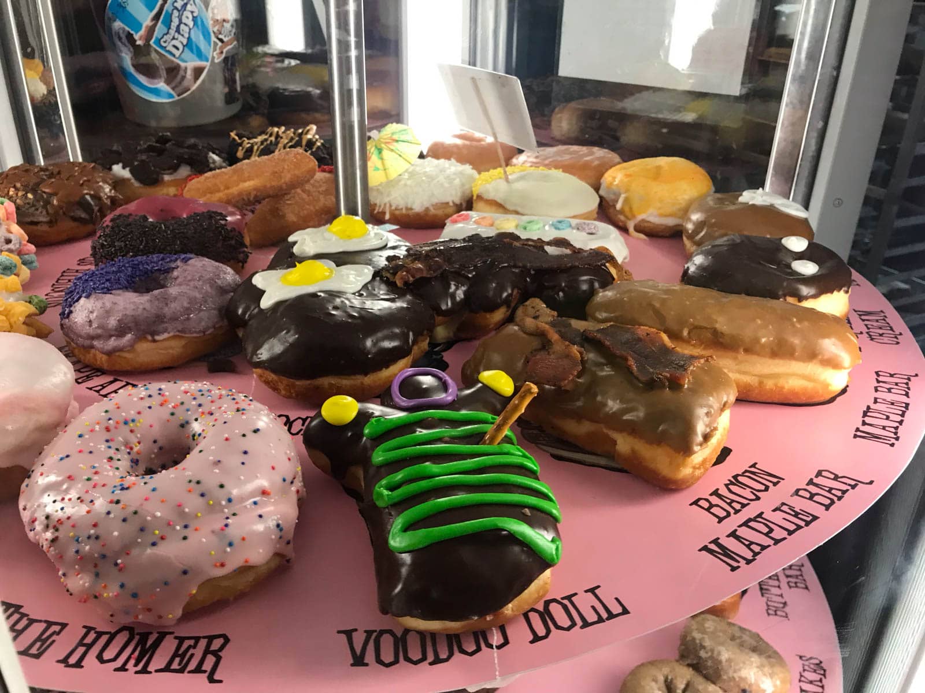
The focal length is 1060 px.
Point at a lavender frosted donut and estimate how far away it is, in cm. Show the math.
Location: (148, 312)
Opposite edges: (61, 327), (239, 283)
Size in pixels = sqrt((239 - 61)^2 + (327 - 283)^2) = 183 px
Actual size: about 9.2 cm
Depth = focal length * actual size / size in pixels = 1060 * 9.2 / 183 = 53.3 cm
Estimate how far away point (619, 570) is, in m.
0.42
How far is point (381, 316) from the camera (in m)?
0.52
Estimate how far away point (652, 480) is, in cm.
46.8
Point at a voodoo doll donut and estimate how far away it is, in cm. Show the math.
Location: (444, 498)
Opposite edges: (385, 397), (509, 618)
Size in pixels = sqrt((509 - 385)^2 + (618 - 397)^2) = 253 px
Actual size: about 9.8 cm
Depth = focal length * actual size / size in pixels = 1060 * 9.8 / 253 = 41.1 cm
